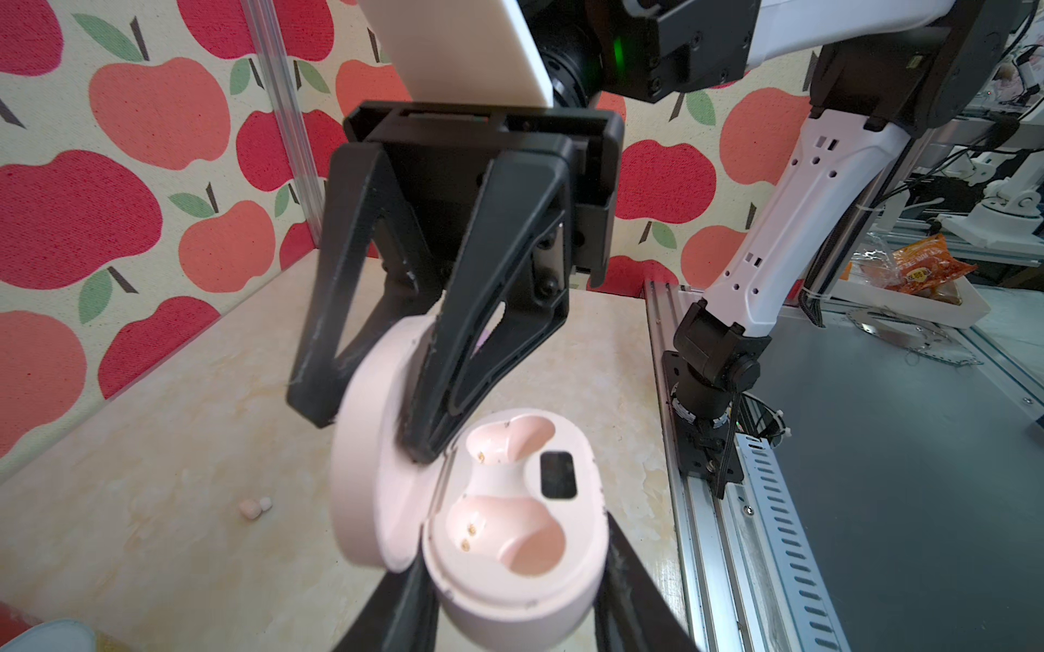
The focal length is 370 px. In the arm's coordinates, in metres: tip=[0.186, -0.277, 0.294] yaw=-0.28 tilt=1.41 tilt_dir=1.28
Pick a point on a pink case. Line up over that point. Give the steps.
Pink case: pixel (508, 508)
Where the gripper would land: (515, 525)
Error right in the picture ≈ -0.002 m
Error up in the picture ≈ -0.006 m (measured in the arm's xy plane; from this camera angle, the point appears above the landing spot)
Picture right, in the arm's axes = (cos(yaw), sin(yaw)) = (cos(-0.28), sin(-0.28)) = (0.961, -0.276)
Picture up, in the arm's axes = (-sin(yaw), cos(yaw)) = (0.276, 0.961)
Move = error right × picture right + error up × picture up = -0.002 × (0.961, -0.276) + (-0.006) × (0.276, 0.961) = (-0.004, -0.005) m
Goal = tip + move = (0.186, -0.277) + (-0.004, -0.005) = (0.182, -0.282) m
Distance to move = √((-0.004)² + (-0.005)²) = 0.006 m
Lined up before the move (within 0.02 m)? 0.006 < 0.02, so yes
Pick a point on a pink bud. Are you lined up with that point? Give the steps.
Pink bud: pixel (254, 507)
Where the gripper would land: (515, 525)
Error right in the picture ≈ -0.258 m
Error up in the picture ≈ 0.148 m
Picture right, in the arm's axes = (cos(yaw), sin(yaw)) = (cos(-0.28), sin(-0.28)) = (0.961, -0.276)
Picture up, in the arm's axes = (-sin(yaw), cos(yaw)) = (0.276, 0.961)
Move = error right × picture right + error up × picture up = -0.258 × (0.961, -0.276) + 0.148 × (0.276, 0.961) = (-0.207, 0.213) m
Goal = tip + move = (0.186, -0.277) + (-0.207, 0.213) = (-0.021, -0.064) m
Distance to move = √((-0.207)² + 0.213²) = 0.297 m
Lined up (within 0.02 m)? 0.297 ≥ 0.02, so no
